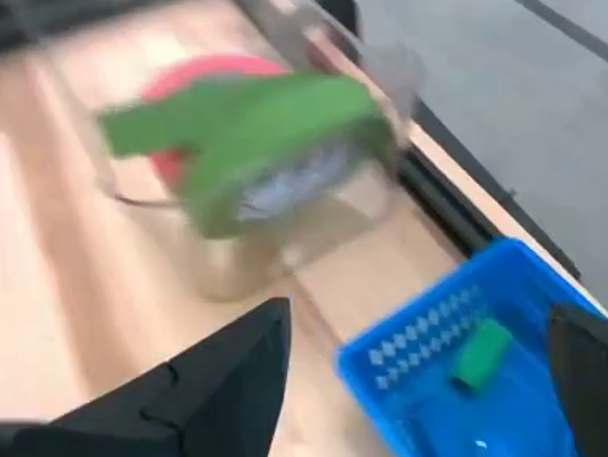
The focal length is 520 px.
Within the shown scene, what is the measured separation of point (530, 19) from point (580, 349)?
2163 mm

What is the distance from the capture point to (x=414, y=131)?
1.244 ft

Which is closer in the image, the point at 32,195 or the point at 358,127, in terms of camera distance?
the point at 358,127

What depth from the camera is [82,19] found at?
20.23 inches

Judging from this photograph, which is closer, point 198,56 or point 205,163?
point 205,163

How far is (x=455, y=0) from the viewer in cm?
202.9

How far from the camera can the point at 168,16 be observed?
0.511m

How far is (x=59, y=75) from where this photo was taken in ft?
1.551

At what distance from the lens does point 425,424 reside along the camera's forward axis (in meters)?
0.255

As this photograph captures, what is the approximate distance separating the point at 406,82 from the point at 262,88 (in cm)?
7.3

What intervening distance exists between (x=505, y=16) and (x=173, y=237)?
1988 millimetres

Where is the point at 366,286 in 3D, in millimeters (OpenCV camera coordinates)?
(38, 35, 309)

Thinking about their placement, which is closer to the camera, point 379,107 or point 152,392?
point 152,392

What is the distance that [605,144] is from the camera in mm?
1485

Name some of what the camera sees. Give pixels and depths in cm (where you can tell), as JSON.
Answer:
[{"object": "blue basket", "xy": [482, 373], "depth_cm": 24.7}, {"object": "pink-red roll", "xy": [203, 71]}]

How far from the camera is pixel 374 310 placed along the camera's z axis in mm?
299

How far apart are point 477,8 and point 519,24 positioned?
18.6 centimetres

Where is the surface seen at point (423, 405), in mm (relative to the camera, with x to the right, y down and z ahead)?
(62, 91, 260)
